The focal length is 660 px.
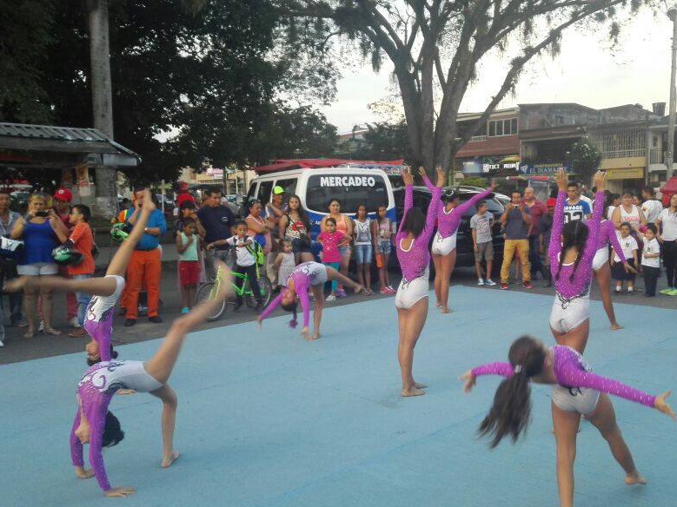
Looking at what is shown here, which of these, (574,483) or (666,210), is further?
(666,210)

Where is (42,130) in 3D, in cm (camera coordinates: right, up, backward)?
(-487, 203, -1122)

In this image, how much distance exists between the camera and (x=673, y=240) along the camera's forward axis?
10.5m

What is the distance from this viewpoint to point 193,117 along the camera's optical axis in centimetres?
2029

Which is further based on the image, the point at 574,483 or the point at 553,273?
the point at 553,273

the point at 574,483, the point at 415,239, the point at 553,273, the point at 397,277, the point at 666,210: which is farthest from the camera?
the point at 397,277

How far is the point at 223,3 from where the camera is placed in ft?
59.9

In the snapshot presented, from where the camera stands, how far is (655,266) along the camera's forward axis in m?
10.3

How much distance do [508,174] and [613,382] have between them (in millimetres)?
39265

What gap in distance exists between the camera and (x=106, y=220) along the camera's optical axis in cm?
1615

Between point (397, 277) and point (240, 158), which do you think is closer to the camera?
point (397, 277)

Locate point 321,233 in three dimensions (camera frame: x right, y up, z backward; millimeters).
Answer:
(-281, 336, -10884)

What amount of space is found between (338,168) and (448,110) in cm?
957

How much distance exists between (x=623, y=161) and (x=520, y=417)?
4029 cm

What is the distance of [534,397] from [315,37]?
17707 millimetres

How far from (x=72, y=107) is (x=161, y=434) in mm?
16750

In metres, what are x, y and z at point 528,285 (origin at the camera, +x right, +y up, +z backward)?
(3.46, -0.58, -11.79)

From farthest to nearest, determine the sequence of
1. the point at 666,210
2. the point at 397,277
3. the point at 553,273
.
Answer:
the point at 397,277
the point at 666,210
the point at 553,273

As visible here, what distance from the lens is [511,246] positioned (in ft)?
38.4

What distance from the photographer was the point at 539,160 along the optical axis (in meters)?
42.4

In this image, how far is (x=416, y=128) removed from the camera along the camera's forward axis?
2085 cm

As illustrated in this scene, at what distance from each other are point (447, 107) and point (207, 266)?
12240 mm

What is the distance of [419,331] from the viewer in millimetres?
5755
